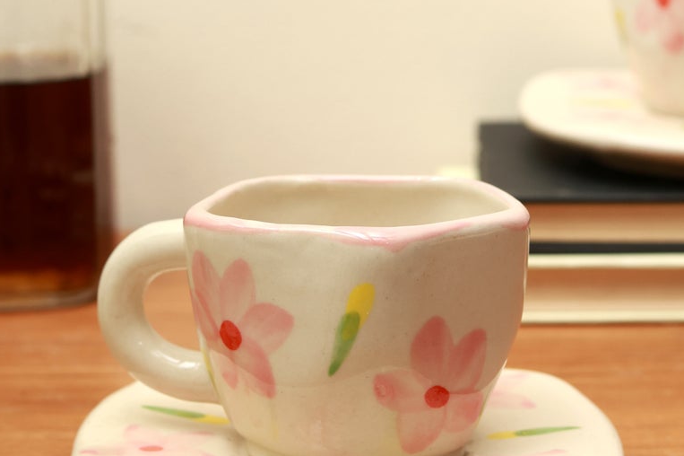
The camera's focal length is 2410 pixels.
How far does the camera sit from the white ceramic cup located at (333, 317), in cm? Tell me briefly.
Around 62.8 cm.
